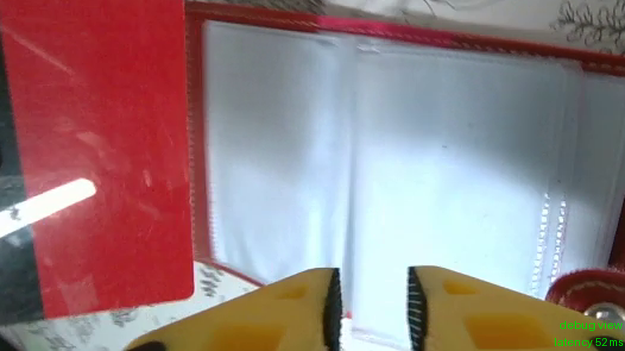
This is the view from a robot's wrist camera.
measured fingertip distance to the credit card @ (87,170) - 0.074 metres
